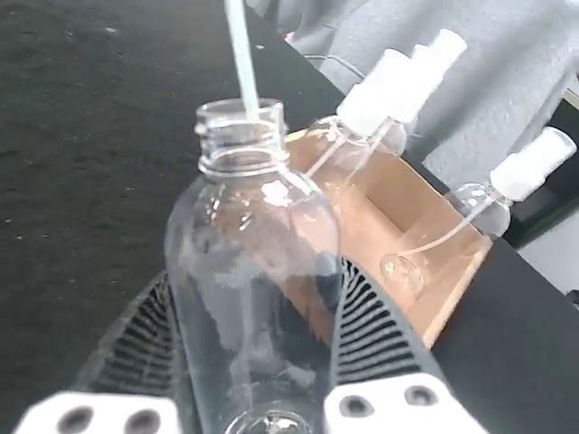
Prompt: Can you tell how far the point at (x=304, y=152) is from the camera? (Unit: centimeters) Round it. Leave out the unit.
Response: 26

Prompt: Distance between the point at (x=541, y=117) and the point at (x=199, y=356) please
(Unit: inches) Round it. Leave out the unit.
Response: 23

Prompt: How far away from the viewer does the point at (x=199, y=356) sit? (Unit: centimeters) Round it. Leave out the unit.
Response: 11

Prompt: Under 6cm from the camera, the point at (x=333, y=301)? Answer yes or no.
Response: no

